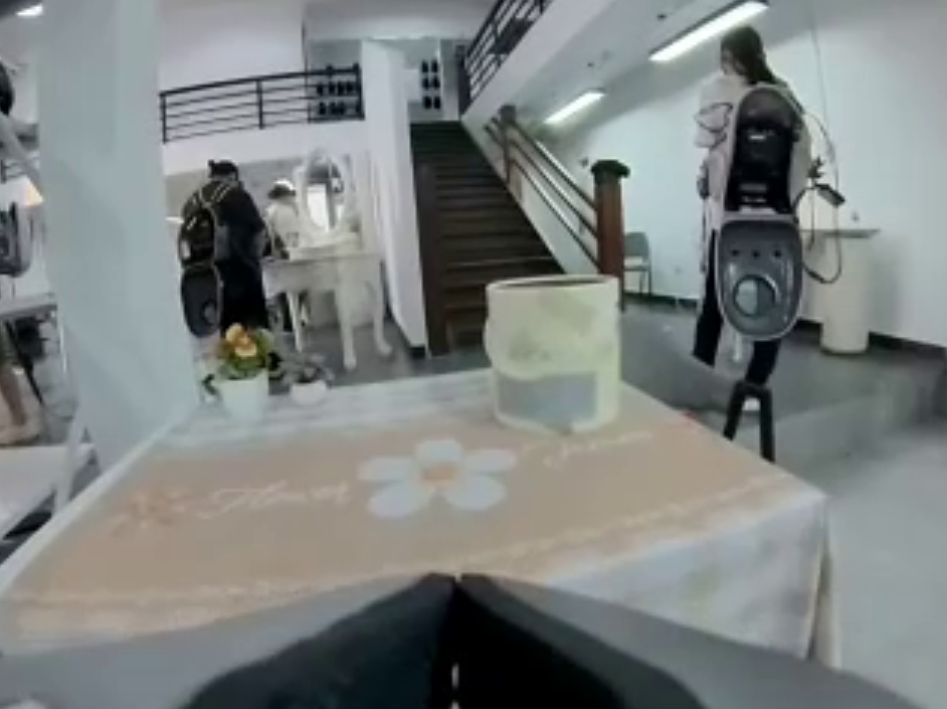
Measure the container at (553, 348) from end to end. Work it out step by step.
Real size ≈ 18.8 cm
Opposite edges: (551, 276), (551, 429)
Size in the image = 429 − 276 = 153 px
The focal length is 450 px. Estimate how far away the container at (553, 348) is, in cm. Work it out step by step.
Distance = focal length × real size ÷ size in the image = 450 × 18.8 ÷ 153 = 55.3 cm
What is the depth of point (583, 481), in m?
0.44
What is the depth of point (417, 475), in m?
0.49
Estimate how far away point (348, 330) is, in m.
2.96
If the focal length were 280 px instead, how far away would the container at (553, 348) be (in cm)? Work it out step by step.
Distance = focal length × real size ÷ size in the image = 280 × 18.8 ÷ 153 = 34.4 cm
